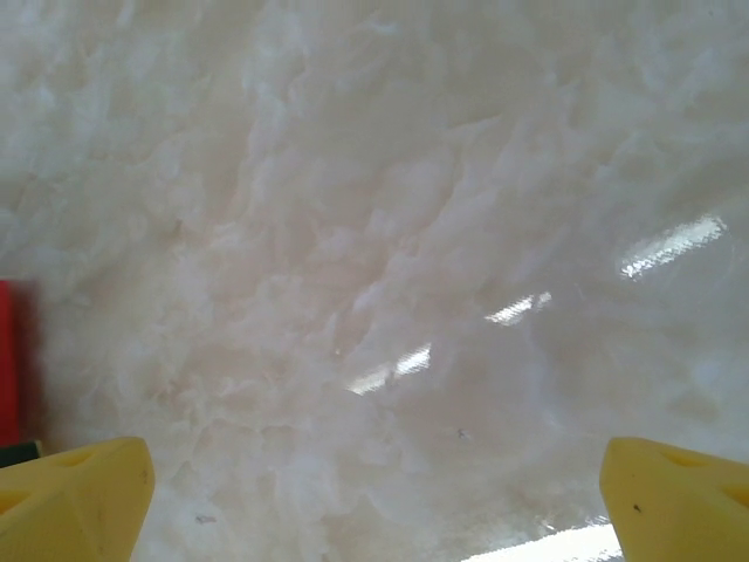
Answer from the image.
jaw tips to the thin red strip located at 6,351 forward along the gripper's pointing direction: 6.8 inches
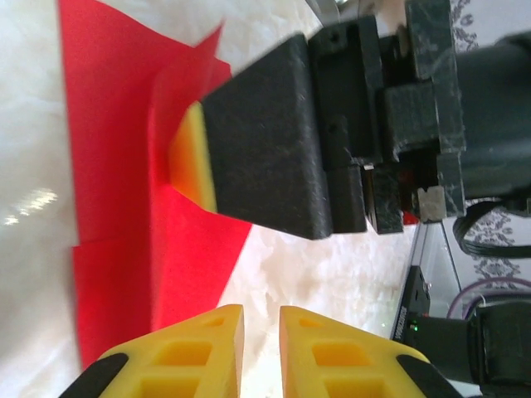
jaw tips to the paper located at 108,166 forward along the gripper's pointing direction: 2.1 inches
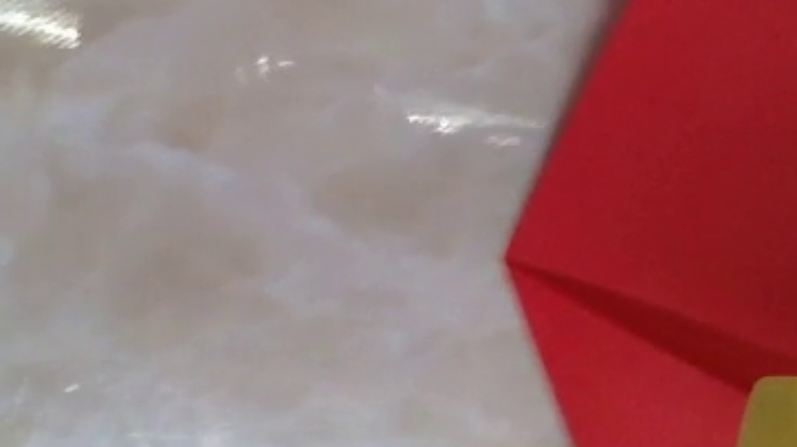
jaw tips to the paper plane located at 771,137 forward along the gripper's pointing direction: 3.6 inches
